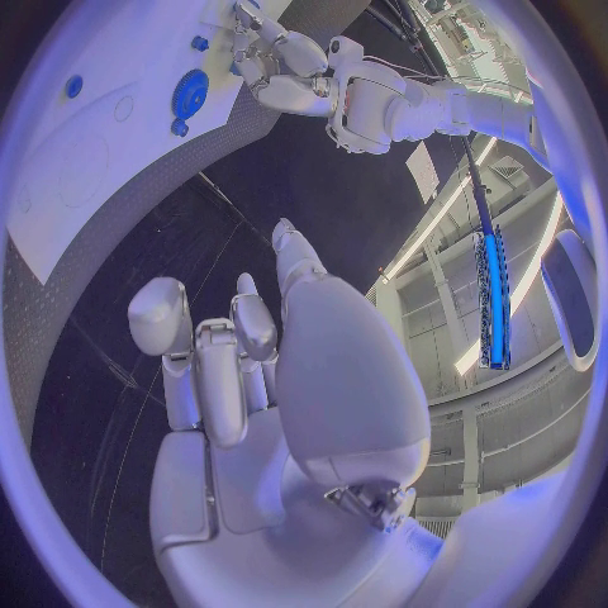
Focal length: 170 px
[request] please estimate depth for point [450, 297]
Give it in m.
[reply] approximately 1.755 meters
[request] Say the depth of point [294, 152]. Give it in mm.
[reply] approximately 837 millimeters
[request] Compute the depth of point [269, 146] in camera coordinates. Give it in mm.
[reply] approximately 808 millimeters
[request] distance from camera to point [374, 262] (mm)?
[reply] approximately 1199 millimeters
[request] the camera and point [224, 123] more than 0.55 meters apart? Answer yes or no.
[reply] no
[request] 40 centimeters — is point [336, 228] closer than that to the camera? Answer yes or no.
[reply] no
